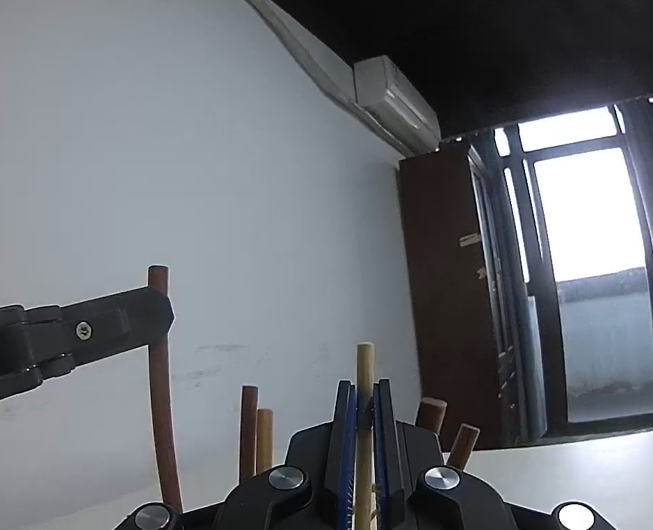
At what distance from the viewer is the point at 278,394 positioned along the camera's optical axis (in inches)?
46.12

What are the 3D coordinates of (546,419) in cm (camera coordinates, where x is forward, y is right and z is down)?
(255.3, 152.1, 107.1)

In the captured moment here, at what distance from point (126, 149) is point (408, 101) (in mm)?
1617

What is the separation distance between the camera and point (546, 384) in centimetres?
258.9

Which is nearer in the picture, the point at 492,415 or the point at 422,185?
the point at 492,415

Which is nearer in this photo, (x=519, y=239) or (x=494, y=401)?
(x=494, y=401)

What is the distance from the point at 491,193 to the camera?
7.909ft

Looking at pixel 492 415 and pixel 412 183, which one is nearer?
pixel 492 415

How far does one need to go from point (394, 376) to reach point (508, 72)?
1871mm

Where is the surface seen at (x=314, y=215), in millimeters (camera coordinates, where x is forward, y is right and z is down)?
(1519, -43, -176)

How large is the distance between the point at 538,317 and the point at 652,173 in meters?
1.296

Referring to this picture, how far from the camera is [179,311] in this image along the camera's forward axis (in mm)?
946

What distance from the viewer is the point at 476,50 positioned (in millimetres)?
2056

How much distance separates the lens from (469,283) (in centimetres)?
197.4

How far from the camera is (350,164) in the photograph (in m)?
1.821

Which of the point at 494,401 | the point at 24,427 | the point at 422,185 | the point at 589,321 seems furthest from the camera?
the point at 589,321

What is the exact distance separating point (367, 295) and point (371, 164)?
2.184ft

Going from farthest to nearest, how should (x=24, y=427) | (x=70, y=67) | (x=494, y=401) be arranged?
1. (x=494, y=401)
2. (x=70, y=67)
3. (x=24, y=427)

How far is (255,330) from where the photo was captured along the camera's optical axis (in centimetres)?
115.3

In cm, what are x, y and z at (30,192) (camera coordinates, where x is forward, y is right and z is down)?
(66.9, -57.3, -14.8)

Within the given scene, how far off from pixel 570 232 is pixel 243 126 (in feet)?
7.827

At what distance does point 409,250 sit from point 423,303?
28.4cm

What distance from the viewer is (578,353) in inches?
99.78
